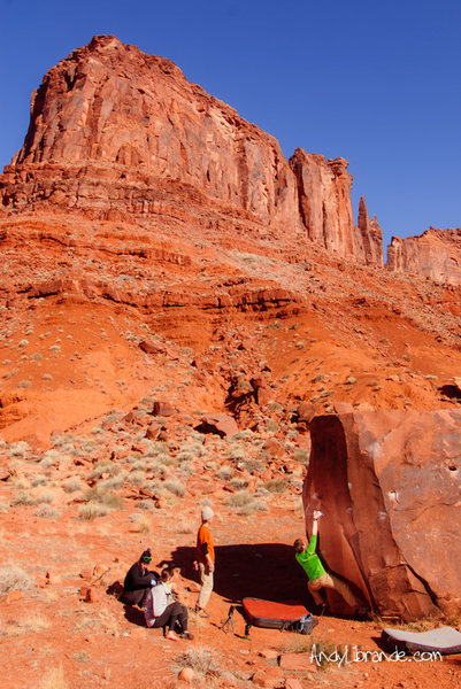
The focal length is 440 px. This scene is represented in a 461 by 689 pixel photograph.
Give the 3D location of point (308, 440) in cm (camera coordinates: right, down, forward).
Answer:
(305, 374, 1720)

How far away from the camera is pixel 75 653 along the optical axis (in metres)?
4.39

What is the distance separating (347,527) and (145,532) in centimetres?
509

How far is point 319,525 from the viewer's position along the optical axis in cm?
639

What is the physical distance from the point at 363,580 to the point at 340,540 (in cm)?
53

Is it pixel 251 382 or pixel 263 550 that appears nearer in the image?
pixel 263 550

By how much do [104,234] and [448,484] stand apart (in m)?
38.5

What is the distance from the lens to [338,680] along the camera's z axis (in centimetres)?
427

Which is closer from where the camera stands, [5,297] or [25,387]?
[25,387]

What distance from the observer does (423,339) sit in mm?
30812

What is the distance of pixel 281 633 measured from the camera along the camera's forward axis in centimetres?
557

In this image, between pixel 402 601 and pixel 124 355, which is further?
pixel 124 355

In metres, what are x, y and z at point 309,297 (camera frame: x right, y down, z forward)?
(5.91, -3.47, 32.88)

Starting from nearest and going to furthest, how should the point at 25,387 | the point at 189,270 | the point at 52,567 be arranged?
1. the point at 52,567
2. the point at 25,387
3. the point at 189,270

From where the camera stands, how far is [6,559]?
706 cm

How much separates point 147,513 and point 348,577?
603 cm

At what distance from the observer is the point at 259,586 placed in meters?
7.43

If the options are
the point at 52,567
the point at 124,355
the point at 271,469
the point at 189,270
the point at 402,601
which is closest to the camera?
the point at 402,601

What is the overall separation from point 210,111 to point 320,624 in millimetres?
83125

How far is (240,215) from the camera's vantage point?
199ft

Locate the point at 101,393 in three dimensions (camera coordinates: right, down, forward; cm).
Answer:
(-634, 240, 2170)

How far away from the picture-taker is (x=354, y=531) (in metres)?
5.74

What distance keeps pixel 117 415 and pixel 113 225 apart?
27702 mm
